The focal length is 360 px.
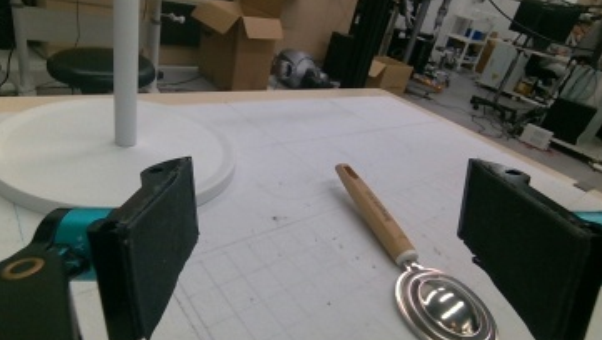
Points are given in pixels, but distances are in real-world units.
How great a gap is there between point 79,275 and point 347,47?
11.129 ft

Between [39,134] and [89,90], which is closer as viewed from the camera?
[39,134]

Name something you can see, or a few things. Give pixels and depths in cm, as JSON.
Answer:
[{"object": "spoon", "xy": [416, 269], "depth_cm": 29.2}]

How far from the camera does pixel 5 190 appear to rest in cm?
25.2

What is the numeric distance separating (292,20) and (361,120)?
8.603 ft

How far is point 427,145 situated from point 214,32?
7.167 feet

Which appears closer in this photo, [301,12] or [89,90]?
[89,90]

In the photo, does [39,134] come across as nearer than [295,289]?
No

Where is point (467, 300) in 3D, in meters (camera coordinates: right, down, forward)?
(0.123, 0.097, 0.271)

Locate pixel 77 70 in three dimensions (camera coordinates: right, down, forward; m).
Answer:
(-0.665, -0.295, 1.049)

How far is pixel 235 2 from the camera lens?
2673 mm

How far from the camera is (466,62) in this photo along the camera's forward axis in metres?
4.669

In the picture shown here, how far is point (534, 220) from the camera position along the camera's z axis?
0.074 meters

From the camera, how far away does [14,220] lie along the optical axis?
23.8 centimetres

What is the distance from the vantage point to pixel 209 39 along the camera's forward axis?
8.077 ft

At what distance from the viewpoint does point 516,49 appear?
363.3cm

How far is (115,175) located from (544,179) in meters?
0.584

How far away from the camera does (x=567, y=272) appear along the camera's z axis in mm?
65
